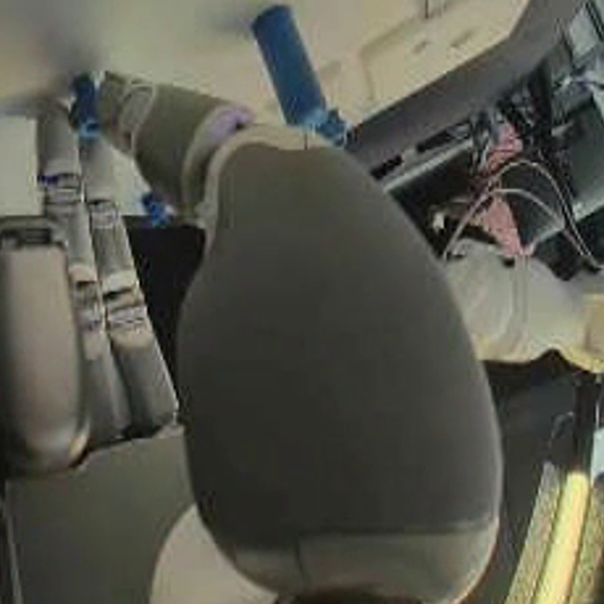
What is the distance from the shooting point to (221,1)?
0.102m

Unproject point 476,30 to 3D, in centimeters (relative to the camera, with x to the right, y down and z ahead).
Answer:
(15.7, -16.4, 24.5)

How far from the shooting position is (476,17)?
0.718 ft

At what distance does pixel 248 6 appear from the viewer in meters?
0.112

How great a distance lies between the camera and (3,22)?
0.056 meters

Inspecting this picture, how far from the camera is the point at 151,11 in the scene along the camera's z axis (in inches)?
3.45

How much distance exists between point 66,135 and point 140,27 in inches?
1.59

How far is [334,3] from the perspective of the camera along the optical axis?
14.0 cm

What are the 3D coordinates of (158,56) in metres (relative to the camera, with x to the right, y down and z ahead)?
(-0.051, -0.074, 0.110)

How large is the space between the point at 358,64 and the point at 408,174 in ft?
4.810

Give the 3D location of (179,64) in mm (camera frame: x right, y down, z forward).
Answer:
(-46, -77, 122)

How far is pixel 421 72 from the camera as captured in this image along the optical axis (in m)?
0.283

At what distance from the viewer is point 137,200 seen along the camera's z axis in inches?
9.74

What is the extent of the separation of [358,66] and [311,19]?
8.2 centimetres

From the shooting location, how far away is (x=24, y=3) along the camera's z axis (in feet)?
0.184
